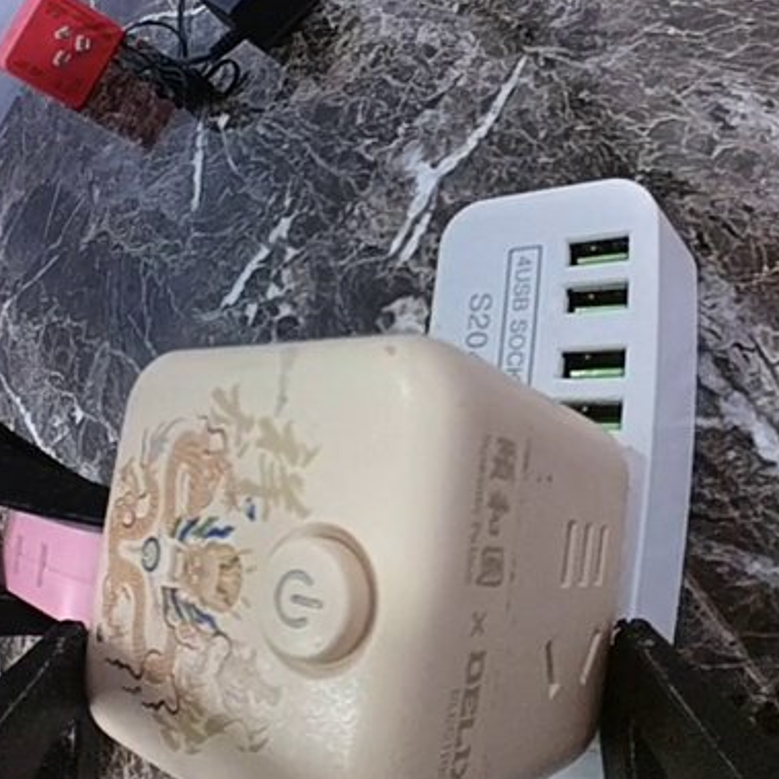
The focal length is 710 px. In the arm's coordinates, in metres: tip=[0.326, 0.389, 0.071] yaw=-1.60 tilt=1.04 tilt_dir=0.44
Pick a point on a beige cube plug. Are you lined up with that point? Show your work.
Beige cube plug: pixel (356, 607)
Going straight down, the gripper lands at: (355, 668)
Error right in the picture ≈ 0.024 m
Error up in the picture ≈ 0.009 m
Picture right, in the arm's axes = (cos(yaw), sin(yaw)) = (cos(-1.60), sin(-1.60)) = (-0.029, -1.000)
Picture up, in the arm's axes = (-sin(yaw), cos(yaw)) = (1.000, -0.029)
Move = error right × picture right + error up × picture up = 0.024 × (-0.029, -1.000) + 0.009 × (1.000, -0.029) = (0.008, -0.024) m
Target = tip + move = (0.326, 0.389) + (0.008, -0.024) = (0.334, 0.365) m
Distance to move = √(0.008² + (-0.024)²) = 0.025 m
Lined up (within 0.02 m)? 0.025 ≥ 0.02, so no
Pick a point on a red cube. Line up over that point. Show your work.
Red cube: pixel (58, 46)
Going straight down, the gripper lands at: (355, 668)
Error right in the picture ≈ -0.248 m
Error up in the picture ≈ 0.314 m
Picture right, in the arm's axes = (cos(yaw), sin(yaw)) = (cos(-1.60), sin(-1.60)) = (-0.029, -1.000)
Picture up, in the arm's axes = (-sin(yaw), cos(yaw)) = (1.000, -0.029)
Move = error right × picture right + error up × picture up = -0.248 × (-0.029, -1.000) + 0.314 × (1.000, -0.029) = (0.321, 0.239) m
Target = tip + move = (0.326, 0.389) + (0.321, 0.239) = (0.647, 0.628) m
Distance to move = √(0.321² + 0.239²) = 0.400 m
Lined up before the move (within 0.02 m)? 0.400 ≥ 0.02, so no
